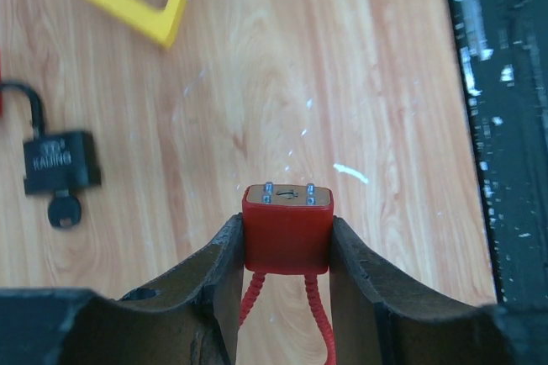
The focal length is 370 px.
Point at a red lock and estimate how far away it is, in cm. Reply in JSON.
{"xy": [287, 209], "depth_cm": 12.8}
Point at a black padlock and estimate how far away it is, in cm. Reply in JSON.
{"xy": [59, 153], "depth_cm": 29.0}
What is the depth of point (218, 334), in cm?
8.1
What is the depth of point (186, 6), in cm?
32.4
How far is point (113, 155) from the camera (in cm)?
31.7
